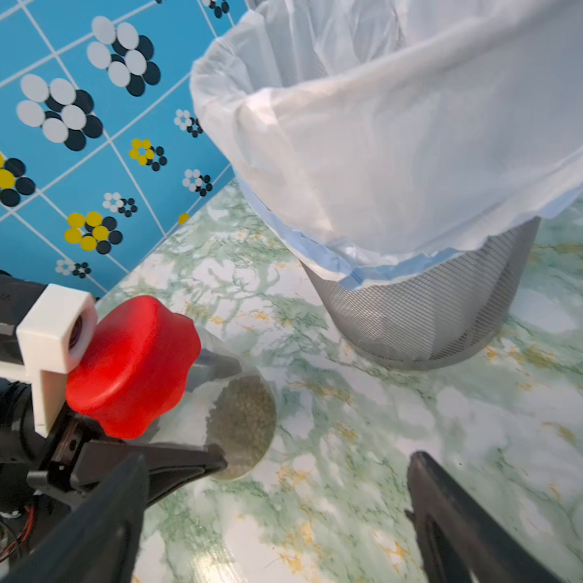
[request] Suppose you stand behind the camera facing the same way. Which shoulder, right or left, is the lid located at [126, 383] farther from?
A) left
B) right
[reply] B
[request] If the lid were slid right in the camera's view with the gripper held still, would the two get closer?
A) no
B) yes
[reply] B
